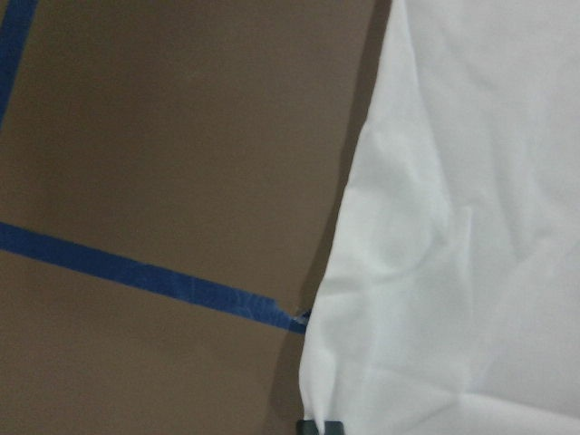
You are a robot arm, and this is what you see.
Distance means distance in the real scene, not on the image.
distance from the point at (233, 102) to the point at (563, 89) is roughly 14 centimeters
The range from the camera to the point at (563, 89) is 18 centimeters.
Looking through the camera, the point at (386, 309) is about 18 centimeters away.
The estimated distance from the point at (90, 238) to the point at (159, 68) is 7 centimeters.
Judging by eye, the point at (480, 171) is 18 centimeters from the camera.
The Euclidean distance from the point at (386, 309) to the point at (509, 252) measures 6 centimeters.
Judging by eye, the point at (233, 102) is 17 centimeters from the camera.
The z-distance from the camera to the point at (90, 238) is 17 centimeters.
